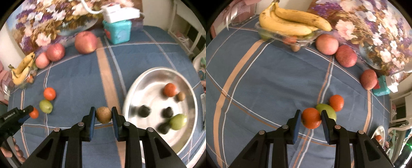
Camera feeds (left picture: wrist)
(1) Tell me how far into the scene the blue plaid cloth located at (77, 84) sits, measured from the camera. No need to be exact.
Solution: 204 millimetres
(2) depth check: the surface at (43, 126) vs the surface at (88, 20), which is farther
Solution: the surface at (88, 20)
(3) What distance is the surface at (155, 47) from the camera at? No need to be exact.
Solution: 218 millimetres
